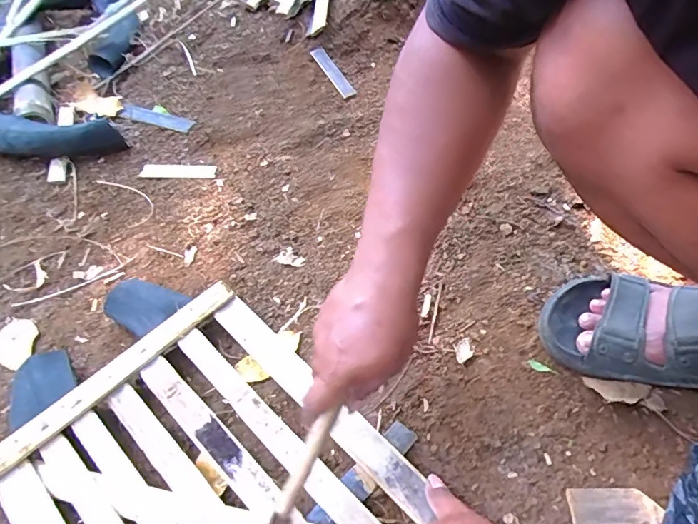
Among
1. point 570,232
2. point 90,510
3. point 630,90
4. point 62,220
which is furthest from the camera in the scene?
point 62,220

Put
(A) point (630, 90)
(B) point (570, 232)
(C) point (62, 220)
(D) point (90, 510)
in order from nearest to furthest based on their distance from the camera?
(A) point (630, 90) → (D) point (90, 510) → (B) point (570, 232) → (C) point (62, 220)

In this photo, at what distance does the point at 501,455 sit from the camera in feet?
1.516

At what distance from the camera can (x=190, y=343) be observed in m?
0.534

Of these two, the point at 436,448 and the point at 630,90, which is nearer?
the point at 630,90

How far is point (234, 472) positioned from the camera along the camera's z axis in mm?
445

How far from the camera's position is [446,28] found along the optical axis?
12.75 inches

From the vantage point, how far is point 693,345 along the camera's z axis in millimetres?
446

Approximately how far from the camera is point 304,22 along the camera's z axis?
82.1cm

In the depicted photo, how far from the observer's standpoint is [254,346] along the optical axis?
1.727ft

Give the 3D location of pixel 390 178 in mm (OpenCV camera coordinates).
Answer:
(33, -66, 364)

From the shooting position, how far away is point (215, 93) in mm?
821

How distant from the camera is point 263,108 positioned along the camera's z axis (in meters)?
0.776

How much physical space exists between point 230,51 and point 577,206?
653mm

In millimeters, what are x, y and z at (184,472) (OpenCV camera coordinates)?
(-160, 205, 450)

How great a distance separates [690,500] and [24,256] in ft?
2.732

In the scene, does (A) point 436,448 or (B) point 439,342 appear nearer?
(A) point 436,448

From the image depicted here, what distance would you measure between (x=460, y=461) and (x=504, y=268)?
240mm

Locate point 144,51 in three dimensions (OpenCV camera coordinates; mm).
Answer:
(-410, -423, 927)

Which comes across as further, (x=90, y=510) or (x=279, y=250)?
(x=279, y=250)

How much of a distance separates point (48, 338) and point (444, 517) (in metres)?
0.510

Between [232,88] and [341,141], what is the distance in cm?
25.4

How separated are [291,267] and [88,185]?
1.225 ft
